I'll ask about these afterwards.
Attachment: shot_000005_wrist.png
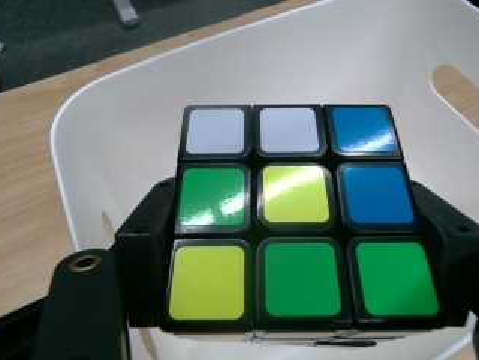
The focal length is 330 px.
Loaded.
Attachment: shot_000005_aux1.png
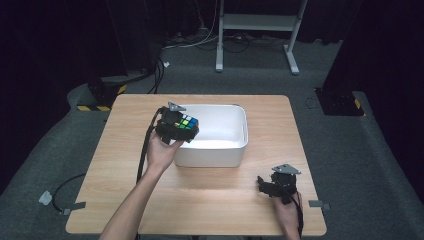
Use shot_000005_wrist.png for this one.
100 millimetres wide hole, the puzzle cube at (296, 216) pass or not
Yes
